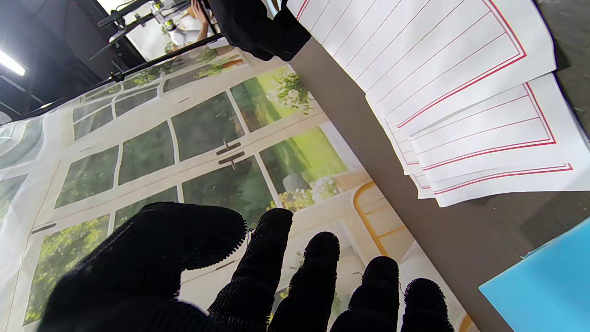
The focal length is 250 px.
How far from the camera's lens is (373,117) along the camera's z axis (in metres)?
0.41

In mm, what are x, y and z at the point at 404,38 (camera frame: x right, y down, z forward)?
(107, -127, 230)

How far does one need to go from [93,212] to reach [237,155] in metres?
0.38

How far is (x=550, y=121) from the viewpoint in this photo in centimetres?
15.4

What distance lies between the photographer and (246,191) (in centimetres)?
58.2

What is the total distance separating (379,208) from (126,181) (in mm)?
634

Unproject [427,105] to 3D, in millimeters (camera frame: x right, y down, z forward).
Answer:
(132, -67, 238)

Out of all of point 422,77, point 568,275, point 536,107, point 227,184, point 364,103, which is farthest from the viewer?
point 227,184

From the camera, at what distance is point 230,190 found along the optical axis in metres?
0.59

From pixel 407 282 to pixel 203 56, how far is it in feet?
3.30

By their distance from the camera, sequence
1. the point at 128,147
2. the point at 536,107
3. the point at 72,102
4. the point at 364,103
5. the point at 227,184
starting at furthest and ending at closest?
the point at 72,102 → the point at 128,147 → the point at 227,184 → the point at 364,103 → the point at 536,107

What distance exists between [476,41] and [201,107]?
29.89 inches

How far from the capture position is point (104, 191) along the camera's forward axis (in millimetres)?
653

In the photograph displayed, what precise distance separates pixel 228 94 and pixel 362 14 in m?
0.64

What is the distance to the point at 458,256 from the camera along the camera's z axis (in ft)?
1.14

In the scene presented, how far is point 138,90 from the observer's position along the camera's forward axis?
0.91 m

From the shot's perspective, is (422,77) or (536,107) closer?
(536,107)

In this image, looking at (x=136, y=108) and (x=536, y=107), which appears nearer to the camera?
(x=536, y=107)

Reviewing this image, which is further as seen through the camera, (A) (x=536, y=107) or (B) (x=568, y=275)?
(A) (x=536, y=107)

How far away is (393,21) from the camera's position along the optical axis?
0.23m

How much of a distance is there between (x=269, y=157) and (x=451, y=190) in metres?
0.45

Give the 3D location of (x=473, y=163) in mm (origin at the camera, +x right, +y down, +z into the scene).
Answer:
(166, -11, 224)

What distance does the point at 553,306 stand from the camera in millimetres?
140
